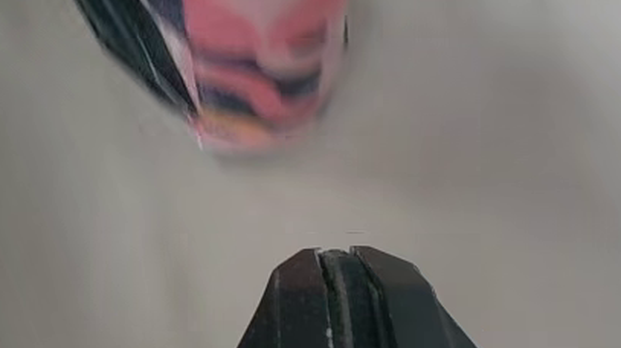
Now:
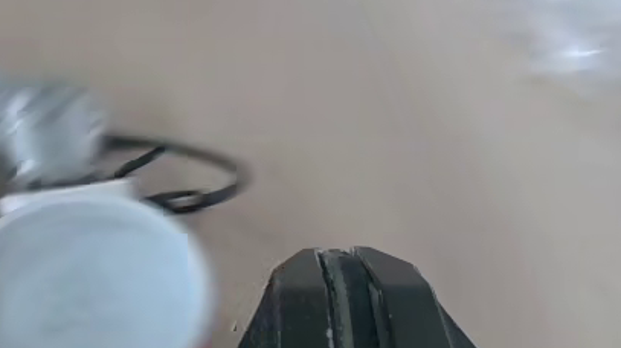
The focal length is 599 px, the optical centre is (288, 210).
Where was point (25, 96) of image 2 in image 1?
out of view
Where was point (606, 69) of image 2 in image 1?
out of view
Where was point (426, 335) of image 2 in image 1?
on the gripper
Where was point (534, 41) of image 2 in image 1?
out of view
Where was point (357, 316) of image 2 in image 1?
on the gripper
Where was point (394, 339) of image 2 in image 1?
on the gripper
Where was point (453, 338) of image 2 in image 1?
on the gripper
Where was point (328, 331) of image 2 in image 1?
on the gripper
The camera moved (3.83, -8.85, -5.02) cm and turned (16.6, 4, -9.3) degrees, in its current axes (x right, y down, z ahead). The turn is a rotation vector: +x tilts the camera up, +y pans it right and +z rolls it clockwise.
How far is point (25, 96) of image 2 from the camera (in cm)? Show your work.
Match in image 1: out of view, so can't triangulate
Depth by eye ~ 29.4 cm
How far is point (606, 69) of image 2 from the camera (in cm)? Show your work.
Match in image 1: out of view, so can't triangulate
Depth by eye ~ 52.0 cm
